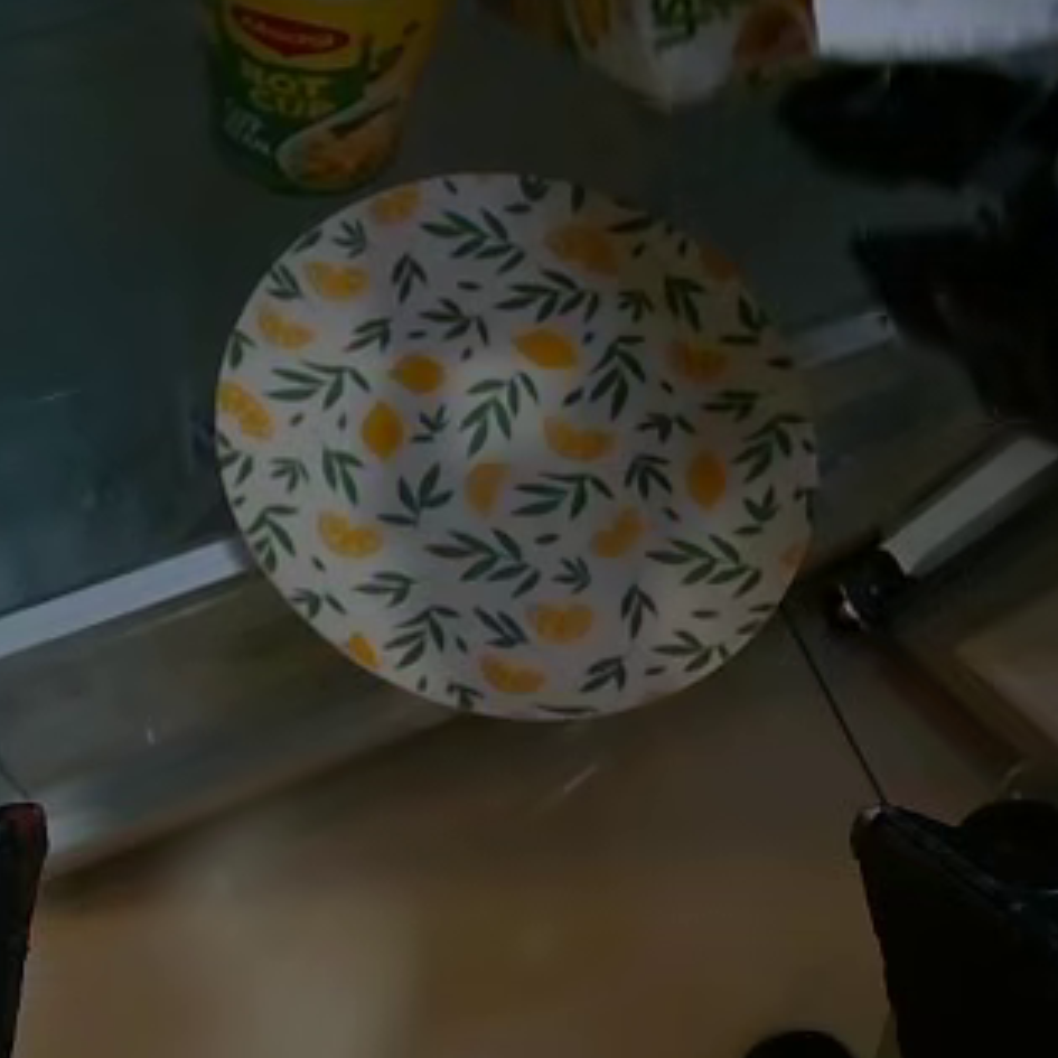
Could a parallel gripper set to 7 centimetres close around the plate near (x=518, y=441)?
No.
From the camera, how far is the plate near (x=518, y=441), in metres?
0.329
